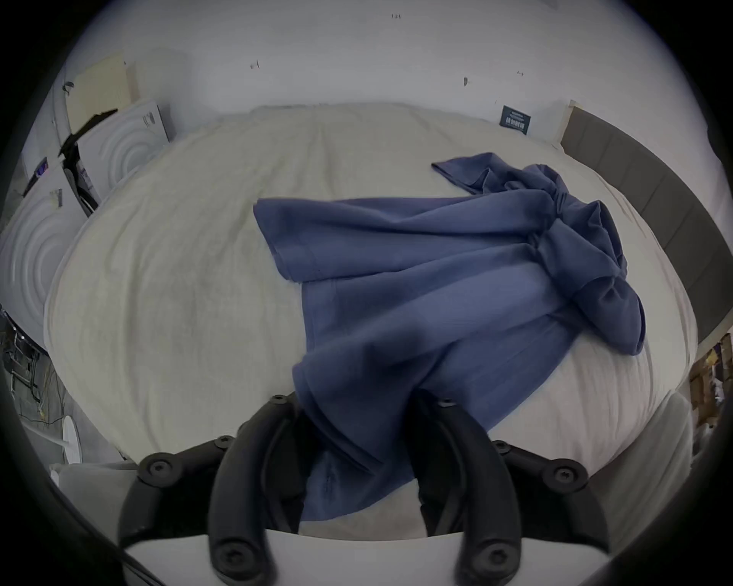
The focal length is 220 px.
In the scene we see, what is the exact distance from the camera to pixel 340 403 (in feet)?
0.345

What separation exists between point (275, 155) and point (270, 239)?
20.2 cm

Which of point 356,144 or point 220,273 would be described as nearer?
point 220,273

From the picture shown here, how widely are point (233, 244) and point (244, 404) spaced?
0.137m

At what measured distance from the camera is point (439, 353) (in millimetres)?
139

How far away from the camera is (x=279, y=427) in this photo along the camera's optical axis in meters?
0.079

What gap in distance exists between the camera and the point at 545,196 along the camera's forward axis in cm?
18.5

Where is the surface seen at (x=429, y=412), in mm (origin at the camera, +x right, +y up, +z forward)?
(30, -58, 94)

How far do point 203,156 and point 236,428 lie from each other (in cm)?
52.3

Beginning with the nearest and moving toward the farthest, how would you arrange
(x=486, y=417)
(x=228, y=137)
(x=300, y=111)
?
(x=486, y=417) → (x=228, y=137) → (x=300, y=111)

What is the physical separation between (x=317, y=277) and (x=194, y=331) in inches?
4.13

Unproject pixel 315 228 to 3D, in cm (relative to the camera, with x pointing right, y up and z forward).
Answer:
(-4.5, 5.7, 18.1)

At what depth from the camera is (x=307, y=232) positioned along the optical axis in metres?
0.180

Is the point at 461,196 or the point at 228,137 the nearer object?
the point at 461,196

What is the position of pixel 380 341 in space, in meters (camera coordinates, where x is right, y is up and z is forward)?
(0.008, -0.028, 0.126)

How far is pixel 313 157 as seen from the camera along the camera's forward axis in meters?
0.263

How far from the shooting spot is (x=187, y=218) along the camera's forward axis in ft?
0.644

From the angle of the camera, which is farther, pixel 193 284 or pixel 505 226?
pixel 505 226

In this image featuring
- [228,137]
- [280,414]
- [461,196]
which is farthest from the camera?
[228,137]

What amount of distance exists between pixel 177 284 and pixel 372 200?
0.207m

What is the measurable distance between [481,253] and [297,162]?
0.257 metres

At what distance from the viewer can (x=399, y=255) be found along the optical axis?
0.587 feet

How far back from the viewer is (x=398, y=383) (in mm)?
122
